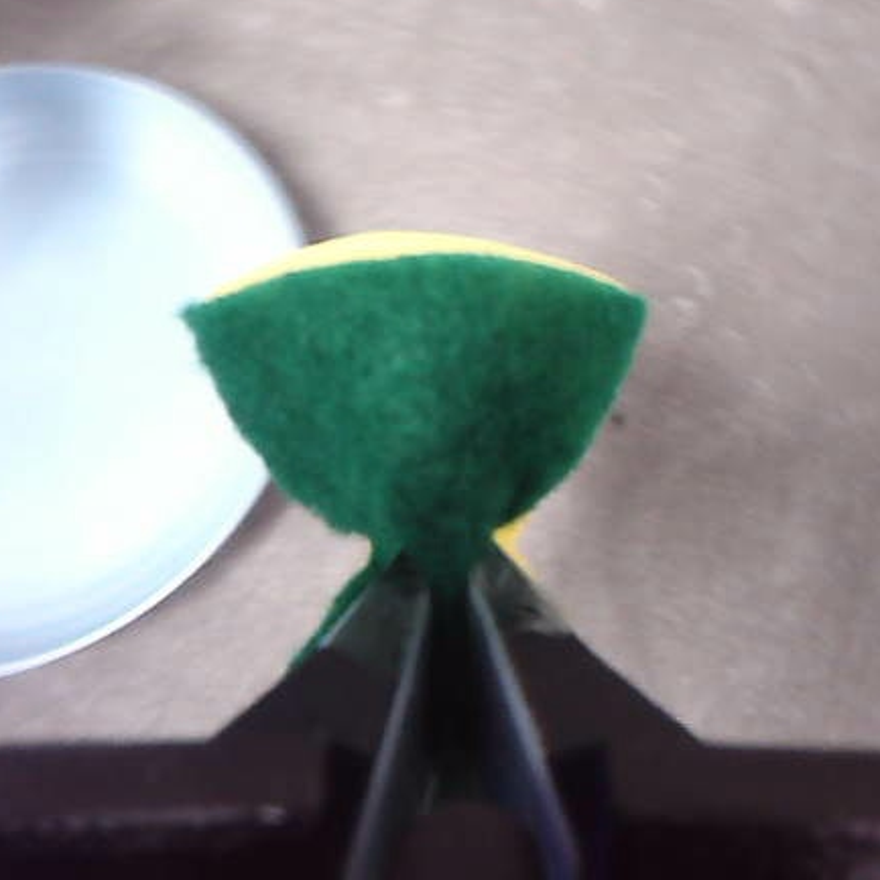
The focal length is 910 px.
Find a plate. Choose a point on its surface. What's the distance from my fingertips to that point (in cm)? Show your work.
Where the fingertips would meet: at (448, 566), depth ≈ 13.4 cm
Plate: at (19, 462), depth ≈ 29.3 cm
Ahead = object depth − fingertip depth = 29.3 − 13.4 = 15.9 cm
Right of the fingertips ≈ -13.6 cm
Down from the fingertips ≈ -0.3 cm
Distance = √(ahead² + right² + down²) = √(15.9² + (-13.6)² + (-0.3)²) = 20.9 cm
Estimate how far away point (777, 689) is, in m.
0.271
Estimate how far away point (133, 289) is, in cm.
31.1
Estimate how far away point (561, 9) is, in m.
0.350
